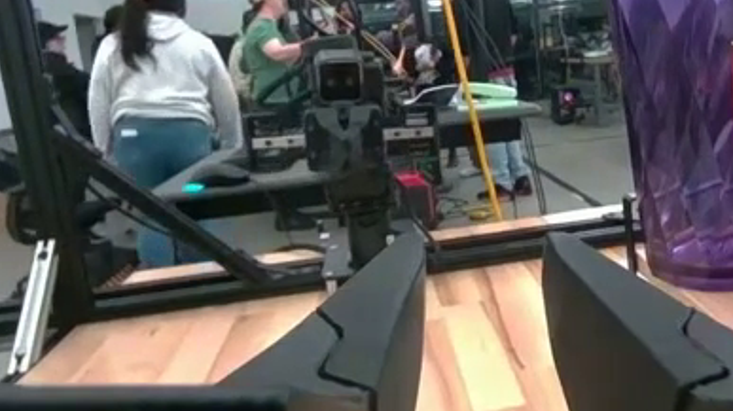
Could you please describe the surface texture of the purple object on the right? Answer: It has a faceted, diamond-like pattern on its surface.
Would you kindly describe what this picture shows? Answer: A black two-fingered gripper reaches over a wooden tabletop with a purple container at the right, while people stand among desks and equipment in a busy workspace behind it.
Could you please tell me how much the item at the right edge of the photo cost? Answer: Sorry, the photo can't show that.
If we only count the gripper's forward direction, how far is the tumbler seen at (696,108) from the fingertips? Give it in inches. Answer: 7.1
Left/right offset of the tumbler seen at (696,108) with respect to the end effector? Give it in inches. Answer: right 4.3
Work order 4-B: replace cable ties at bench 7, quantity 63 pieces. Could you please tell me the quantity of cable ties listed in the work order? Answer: The work order lists 63 pieces.
